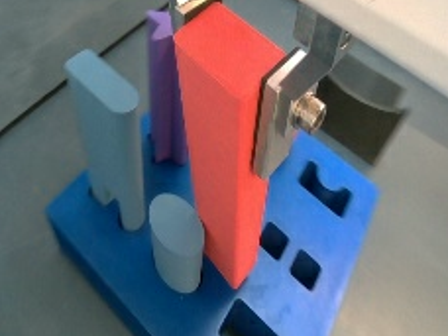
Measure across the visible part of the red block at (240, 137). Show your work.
Physical span ≈ 13.5 cm
Edge pixels: (224, 7), (255, 257)
Apparent span = √((255 - 224)² + (257 - 7)²) = 252 px
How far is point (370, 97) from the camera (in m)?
0.45
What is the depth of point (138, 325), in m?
0.23
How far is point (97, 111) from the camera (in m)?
0.19
